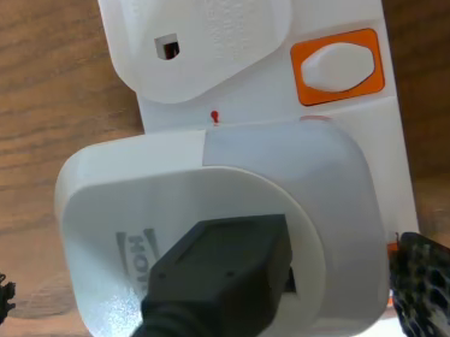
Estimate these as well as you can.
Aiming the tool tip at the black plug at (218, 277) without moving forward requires 0.5 centimeters to the right and 3.7 centimeters up.
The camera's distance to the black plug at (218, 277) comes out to 4.6 centimeters.
